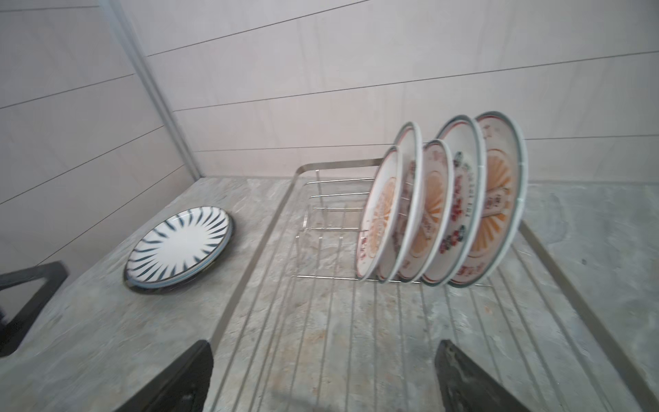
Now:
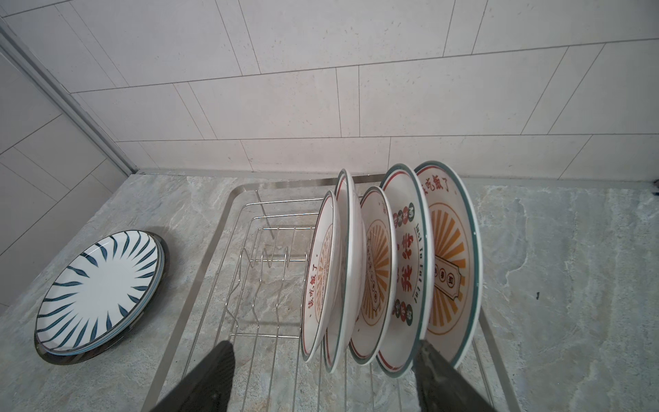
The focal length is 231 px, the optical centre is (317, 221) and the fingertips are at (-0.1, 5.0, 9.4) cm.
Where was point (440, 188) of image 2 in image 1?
[493, 137]
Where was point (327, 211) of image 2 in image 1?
[388, 166]
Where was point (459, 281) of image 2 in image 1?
[504, 204]
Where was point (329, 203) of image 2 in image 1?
[391, 158]
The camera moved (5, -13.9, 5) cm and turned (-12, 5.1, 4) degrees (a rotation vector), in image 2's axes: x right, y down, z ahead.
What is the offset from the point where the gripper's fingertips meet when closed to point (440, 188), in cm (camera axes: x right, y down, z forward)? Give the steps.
Match in image 1: (493, 137)
Lens distortion: small
With the camera's turn undone = (493, 137) rotated by (12, -5.1, -4) degrees = (471, 72)
Shift in y = 72 − 188 = -116 px
Pixels from centre = 72 − 221 = -149 px
Depth = (focal length × move down − pixels from centre × move ahead) ÷ shift = (231 × (-13.9) − (-149) × 5) ÷ (-116) = (-3210.9 − (-745)) ÷ (-116) = -2465.9 ÷ (-116) = 21.3 cm
Right of the camera ≈ 11.4 cm
Down from the camera ≈ -2.8 cm
Offset = (right, down, depth) − fingertips = (11.4, -2.8, 21.3) − (-0.1, 5.0, 9.4) = (11.5, -7.8, 11.9) cm
Between the fingers? no
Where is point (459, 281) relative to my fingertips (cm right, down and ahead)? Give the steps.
Match in image 1: (504, 204)
Lens distortion: small
With the camera's turn undone = (504, 204) rotated by (12, -5.1, -4) degrees = (476, 144)
Shift in y = 144 − 281 = -137 px
Pixels from centre = 144 − 221 = -77 px
Depth = (focal length × move down − pixels from centre × move ahead) ÷ shift = (231 × (-13.9) − (-77) × 5) ÷ (-137) = (-3210.9 − (-385)) ÷ (-137) = -2825.9 ÷ (-137) = 20.6 cm
Right of the camera ≈ 12.7 cm
Down from the camera ≈ 4.9 cm
Offset = (right, down, depth) − fingertips = (12.7, 4.9, 20.6) − (-0.1, 5.0, 9.4) = (12.8, -0.1, 11.2) cm
Between the fingers? no
